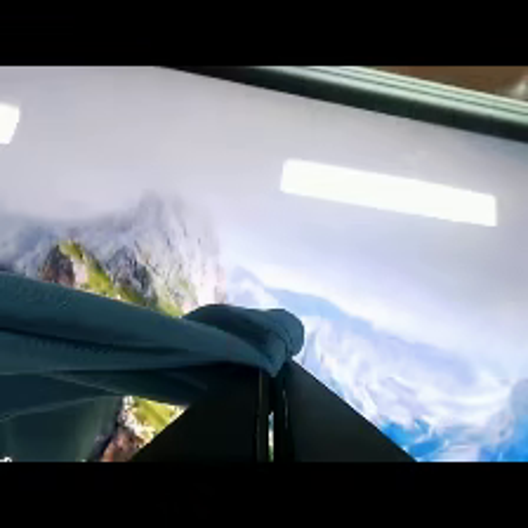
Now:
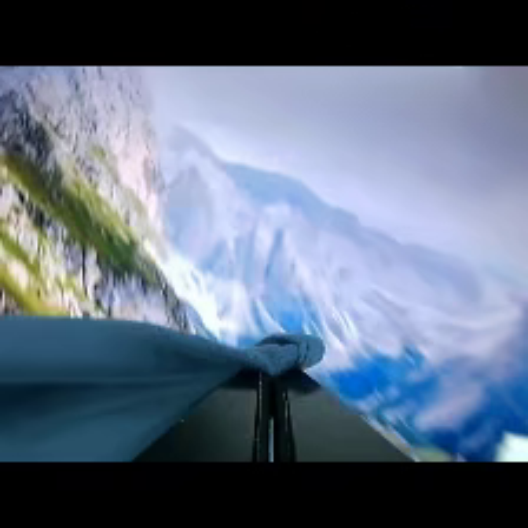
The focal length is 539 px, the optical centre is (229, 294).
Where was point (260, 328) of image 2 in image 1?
hidden
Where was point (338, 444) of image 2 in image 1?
on the gripper
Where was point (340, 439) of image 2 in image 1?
on the gripper
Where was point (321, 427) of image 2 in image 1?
on the gripper
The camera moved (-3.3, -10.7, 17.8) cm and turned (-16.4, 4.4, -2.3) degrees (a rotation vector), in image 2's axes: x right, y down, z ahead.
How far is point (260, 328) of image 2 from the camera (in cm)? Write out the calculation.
Same point in image 1: hidden, so can't triangulate
Depth by eye ≈ 52.5 cm
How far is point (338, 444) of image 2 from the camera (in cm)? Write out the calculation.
Same point in image 1: it moves with the camera, so can't triangulate
Depth by eye ≈ 10.6 cm
